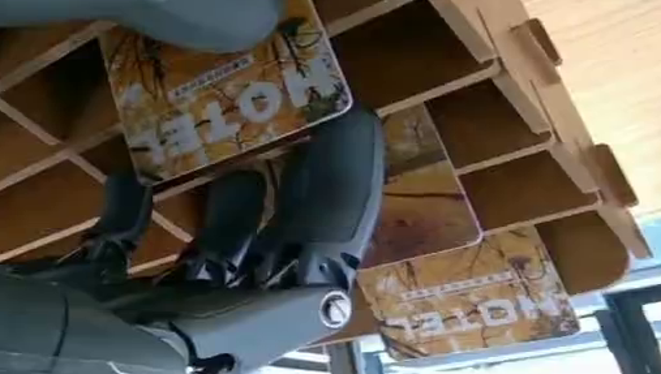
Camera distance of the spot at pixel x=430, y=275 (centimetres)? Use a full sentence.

Relative to the camera, the spot at pixel x=430, y=275 sits at a depth of 20.9 cm.

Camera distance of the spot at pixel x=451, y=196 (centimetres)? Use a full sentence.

Relative to the camera, the spot at pixel x=451, y=196 sits at a depth of 16.9 cm.

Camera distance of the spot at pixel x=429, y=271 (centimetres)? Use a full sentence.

Relative to the camera, the spot at pixel x=429, y=271 sits at a depth of 20.9 cm.

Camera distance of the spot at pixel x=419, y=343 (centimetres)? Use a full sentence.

Relative to the camera, the spot at pixel x=419, y=343 sits at a depth of 20.6 cm.

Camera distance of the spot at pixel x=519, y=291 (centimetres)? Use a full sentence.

Relative to the camera, the spot at pixel x=519, y=291 sits at a depth of 20.5 cm.

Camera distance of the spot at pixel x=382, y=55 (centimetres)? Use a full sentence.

Relative to the camera, the spot at pixel x=382, y=55 sits at a depth of 17.2 cm.

